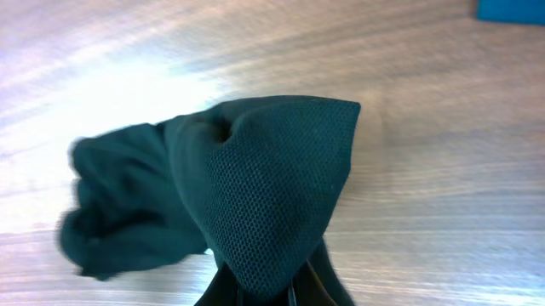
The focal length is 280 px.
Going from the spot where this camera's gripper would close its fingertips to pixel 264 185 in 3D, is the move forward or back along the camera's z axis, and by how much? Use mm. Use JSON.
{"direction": "back", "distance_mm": 17}

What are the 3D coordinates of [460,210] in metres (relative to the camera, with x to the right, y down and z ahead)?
(0.155, 0.047, 0.222)

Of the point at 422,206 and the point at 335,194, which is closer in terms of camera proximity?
the point at 335,194

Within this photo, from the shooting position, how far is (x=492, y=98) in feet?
0.71

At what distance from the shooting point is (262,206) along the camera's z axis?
76 mm

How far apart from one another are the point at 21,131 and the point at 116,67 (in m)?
0.17

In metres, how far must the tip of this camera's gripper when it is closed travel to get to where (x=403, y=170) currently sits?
0.18

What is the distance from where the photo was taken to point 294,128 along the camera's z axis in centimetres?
8.7

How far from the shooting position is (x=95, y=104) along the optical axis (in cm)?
33.1

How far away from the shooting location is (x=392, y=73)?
238 millimetres

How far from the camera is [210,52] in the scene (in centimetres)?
28.8

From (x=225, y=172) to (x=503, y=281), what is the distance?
0.26 m

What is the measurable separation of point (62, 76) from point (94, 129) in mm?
87

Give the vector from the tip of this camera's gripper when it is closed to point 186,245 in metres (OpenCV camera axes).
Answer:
(-0.087, 0.062, 0.192)

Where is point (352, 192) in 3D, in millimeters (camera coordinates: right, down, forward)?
(74, 36, 246)

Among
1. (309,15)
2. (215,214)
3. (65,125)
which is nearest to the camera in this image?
(215,214)

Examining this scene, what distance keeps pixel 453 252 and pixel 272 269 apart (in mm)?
219

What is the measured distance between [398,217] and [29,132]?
456 mm

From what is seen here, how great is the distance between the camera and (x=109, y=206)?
307 mm

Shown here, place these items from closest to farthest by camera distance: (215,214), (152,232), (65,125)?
(215,214) < (152,232) < (65,125)

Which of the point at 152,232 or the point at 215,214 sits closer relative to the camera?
the point at 215,214

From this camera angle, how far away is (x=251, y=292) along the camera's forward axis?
70mm

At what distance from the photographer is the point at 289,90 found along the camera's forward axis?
0.866 feet

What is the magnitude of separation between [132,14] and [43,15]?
0.14 m

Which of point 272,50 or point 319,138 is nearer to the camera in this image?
point 319,138

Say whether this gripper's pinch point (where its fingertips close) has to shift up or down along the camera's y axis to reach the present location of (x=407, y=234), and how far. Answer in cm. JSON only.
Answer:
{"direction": "down", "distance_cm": 3.5}

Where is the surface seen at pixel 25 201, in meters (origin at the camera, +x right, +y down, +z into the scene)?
(-0.325, 0.065, 0.364)
